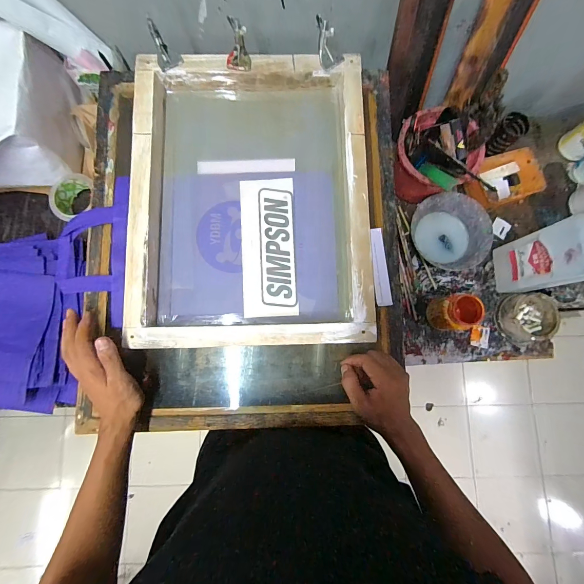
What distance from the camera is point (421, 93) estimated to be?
59.3 centimetres

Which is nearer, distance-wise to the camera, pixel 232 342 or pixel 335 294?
pixel 232 342

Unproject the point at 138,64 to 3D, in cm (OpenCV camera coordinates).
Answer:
(-24.0, -35.6, 46.5)

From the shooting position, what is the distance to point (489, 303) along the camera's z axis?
61.5 centimetres

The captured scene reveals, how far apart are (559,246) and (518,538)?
1371mm

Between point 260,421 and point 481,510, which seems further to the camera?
point 481,510

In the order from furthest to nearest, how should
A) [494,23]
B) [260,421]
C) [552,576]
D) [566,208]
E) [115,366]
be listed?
[552,576], [566,208], [494,23], [260,421], [115,366]

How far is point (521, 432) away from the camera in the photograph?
52.08 inches

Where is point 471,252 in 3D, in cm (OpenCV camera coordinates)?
(36.6, -7.9, 59.7)

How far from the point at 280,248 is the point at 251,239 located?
5.0 centimetres

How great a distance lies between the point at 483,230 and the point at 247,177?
0.469 meters

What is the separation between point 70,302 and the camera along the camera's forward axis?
59.3 centimetres

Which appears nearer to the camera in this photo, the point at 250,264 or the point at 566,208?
the point at 250,264

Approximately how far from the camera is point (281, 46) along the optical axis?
589 millimetres

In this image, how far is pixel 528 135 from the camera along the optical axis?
695 millimetres

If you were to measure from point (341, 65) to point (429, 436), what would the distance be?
139.8 cm

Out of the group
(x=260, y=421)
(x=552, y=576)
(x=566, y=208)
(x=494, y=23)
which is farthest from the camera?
(x=552, y=576)

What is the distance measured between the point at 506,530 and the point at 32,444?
2110 millimetres

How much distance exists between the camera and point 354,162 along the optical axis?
0.455m

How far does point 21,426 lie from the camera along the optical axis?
1329 millimetres

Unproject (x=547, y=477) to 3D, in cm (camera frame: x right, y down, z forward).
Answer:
(118.2, 85.6, 134.8)

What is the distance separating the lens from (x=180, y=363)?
21.09 inches

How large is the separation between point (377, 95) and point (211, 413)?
60.1cm
